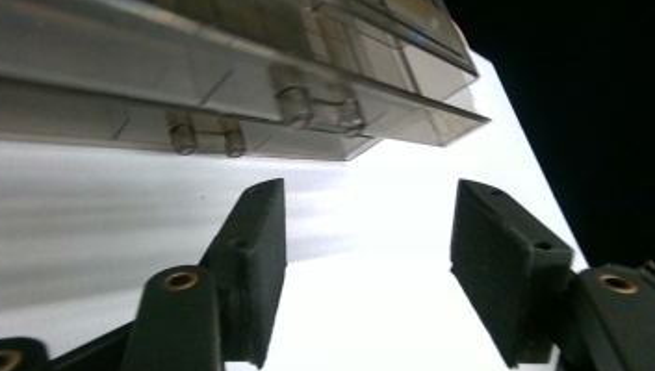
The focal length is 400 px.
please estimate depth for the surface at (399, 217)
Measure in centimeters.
About 30.4 cm.
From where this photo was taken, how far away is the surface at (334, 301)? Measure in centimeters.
About 22.7 cm.
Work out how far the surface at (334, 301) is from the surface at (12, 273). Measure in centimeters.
About 14.7 cm.
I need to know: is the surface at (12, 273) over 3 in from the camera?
Yes.
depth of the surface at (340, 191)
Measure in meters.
About 0.269 m.
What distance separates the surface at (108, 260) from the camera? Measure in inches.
About 6.2 in.
